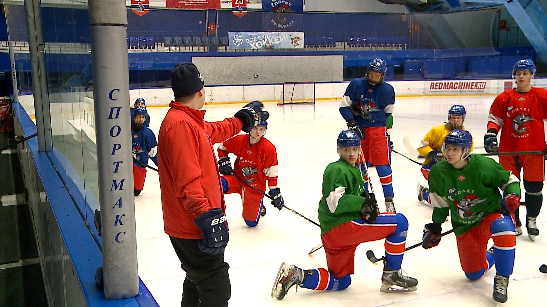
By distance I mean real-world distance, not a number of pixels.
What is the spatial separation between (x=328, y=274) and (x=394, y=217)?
492 mm

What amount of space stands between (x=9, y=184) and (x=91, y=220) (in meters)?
5.45

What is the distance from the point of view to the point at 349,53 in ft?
65.6

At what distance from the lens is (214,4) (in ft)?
66.0

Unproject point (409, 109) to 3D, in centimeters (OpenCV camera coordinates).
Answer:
(375, -123, 1448)

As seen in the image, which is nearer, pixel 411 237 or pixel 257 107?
pixel 257 107

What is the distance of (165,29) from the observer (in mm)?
18828

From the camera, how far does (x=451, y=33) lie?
22.8 m

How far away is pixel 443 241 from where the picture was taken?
13.0 ft

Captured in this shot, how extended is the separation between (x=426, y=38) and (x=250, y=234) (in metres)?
19.6

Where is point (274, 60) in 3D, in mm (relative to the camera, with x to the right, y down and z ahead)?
(26, -3380, 19094)

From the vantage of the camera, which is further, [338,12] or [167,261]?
[338,12]

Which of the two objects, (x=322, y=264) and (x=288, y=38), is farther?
(x=288, y=38)

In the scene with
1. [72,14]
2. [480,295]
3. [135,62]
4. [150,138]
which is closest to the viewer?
[72,14]

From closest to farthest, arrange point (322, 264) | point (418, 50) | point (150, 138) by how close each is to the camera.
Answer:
point (322, 264)
point (150, 138)
point (418, 50)

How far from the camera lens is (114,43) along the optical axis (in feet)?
4.62

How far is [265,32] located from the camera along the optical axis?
1917 cm

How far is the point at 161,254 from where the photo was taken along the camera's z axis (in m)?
3.70

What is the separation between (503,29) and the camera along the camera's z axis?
72.6 feet

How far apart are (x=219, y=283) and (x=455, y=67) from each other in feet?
64.1

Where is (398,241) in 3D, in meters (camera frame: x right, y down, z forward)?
(0.70, 0.49, 2.94)

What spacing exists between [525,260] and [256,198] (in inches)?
78.3

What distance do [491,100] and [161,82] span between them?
1039 centimetres
